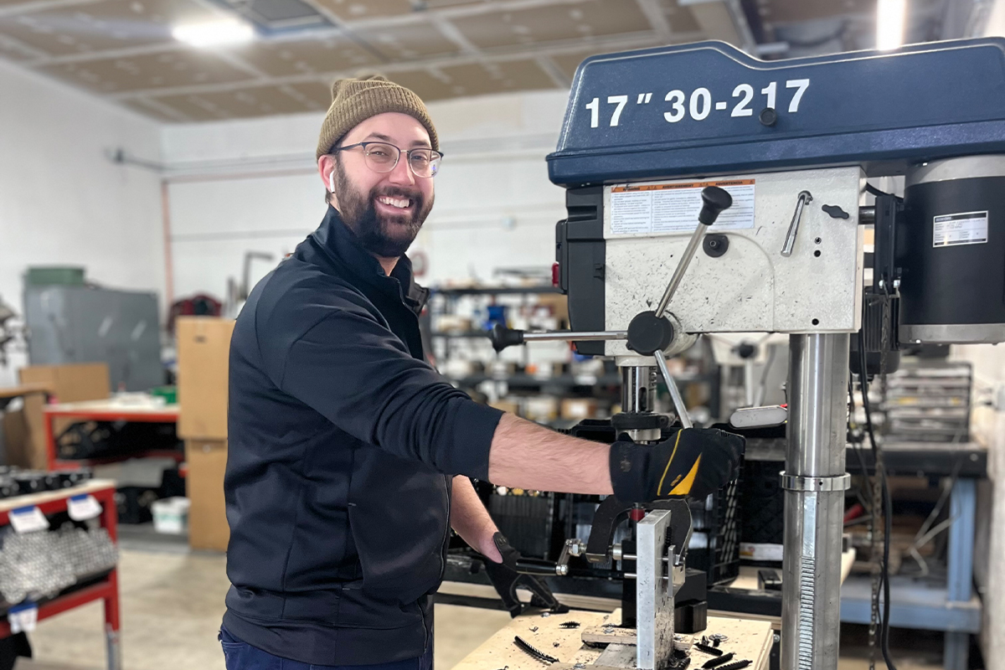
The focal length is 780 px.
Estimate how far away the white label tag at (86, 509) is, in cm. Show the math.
Endpoints: (67, 508), (102, 508)
Real size ≈ 11.9 cm
Apparent size = 102 − 67 = 35 px
Depth = focal length × real size ÷ apparent size = 780 × 11.9 ÷ 35 = 265.2 cm
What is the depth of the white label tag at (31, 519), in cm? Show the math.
Endpoints: (10, 523), (45, 516)
Real size ≈ 11.1 cm
Apparent size = √((45 − 10)² + (523 − 516)²) = 36 px
Depth = focal length × real size ÷ apparent size = 780 × 11.1 ÷ 36 = 240.5 cm
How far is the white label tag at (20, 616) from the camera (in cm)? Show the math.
Endpoints: (23, 603), (23, 631)
Real size ≈ 8.4 cm
Apparent size = 631 − 603 = 28 px
Depth = focal length × real size ÷ apparent size = 780 × 8.4 ÷ 28 = 234.0 cm
